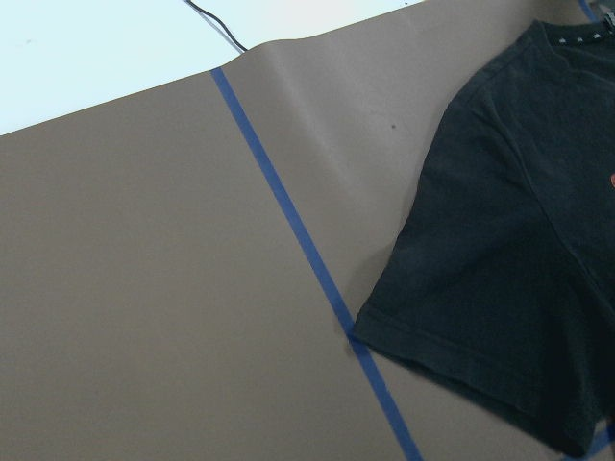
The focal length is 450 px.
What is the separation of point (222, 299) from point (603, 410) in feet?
0.960

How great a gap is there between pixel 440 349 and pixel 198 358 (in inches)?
6.85

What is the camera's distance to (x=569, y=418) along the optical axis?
0.319 meters

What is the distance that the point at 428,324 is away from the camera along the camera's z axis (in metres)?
0.333

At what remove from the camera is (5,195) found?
335 mm

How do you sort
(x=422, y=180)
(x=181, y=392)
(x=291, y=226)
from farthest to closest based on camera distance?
(x=422, y=180), (x=291, y=226), (x=181, y=392)

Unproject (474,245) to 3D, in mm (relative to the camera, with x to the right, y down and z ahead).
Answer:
(133, 10, 359)

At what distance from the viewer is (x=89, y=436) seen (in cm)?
28.5

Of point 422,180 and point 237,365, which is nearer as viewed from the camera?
point 237,365

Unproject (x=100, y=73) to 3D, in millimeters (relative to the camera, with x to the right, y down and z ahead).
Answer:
(-232, -179, 500)

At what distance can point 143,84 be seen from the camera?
1.642 feet

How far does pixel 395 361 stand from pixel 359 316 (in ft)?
0.136

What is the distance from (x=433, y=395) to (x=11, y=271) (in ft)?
1.027

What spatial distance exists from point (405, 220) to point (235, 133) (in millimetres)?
159

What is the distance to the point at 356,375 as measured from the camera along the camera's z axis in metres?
0.317

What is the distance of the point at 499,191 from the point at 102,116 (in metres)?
0.337

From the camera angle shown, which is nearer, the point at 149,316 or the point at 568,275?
the point at 149,316

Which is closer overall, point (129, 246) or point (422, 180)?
point (129, 246)

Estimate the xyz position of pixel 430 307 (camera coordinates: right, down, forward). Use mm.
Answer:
(92, 56, 337)

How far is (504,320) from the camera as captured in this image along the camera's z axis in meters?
0.341

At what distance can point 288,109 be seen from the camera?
0.390m

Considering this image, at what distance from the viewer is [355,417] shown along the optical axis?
30.7 centimetres

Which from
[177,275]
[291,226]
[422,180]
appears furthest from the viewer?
[422,180]
